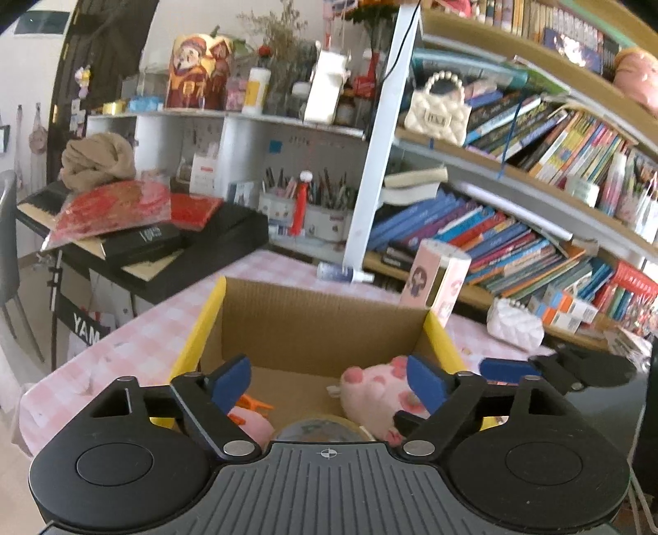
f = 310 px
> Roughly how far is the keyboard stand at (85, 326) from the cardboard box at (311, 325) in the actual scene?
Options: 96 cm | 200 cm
96 cm
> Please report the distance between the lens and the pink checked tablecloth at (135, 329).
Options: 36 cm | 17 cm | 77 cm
36 cm
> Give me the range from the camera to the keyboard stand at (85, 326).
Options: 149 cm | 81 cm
81 cm
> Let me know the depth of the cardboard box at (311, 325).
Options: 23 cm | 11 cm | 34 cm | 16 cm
34 cm
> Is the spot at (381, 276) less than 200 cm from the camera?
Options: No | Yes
Yes
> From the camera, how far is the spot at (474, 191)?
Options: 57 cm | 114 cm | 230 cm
57 cm
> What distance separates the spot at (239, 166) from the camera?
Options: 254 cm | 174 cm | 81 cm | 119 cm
81 cm
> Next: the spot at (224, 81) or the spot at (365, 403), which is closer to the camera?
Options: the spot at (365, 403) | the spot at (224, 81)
the spot at (365, 403)
